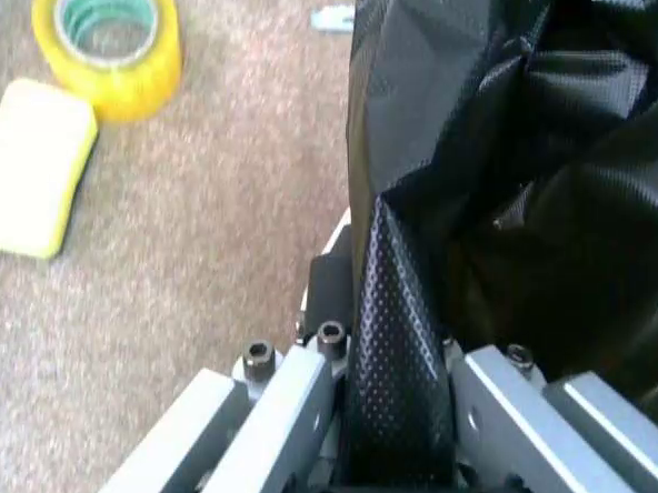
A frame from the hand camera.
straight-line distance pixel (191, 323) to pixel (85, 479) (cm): 12
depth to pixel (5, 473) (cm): 27
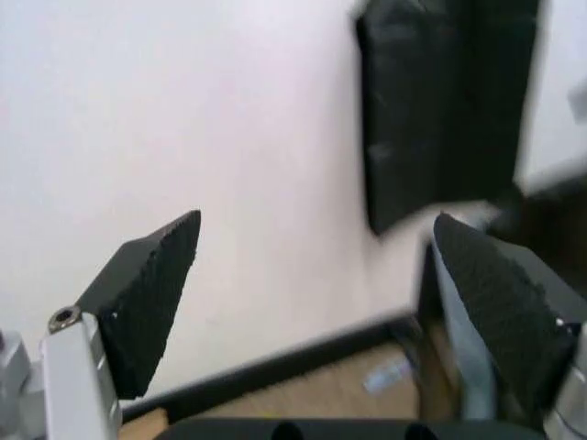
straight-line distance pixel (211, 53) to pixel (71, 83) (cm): 16
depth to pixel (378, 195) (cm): 46
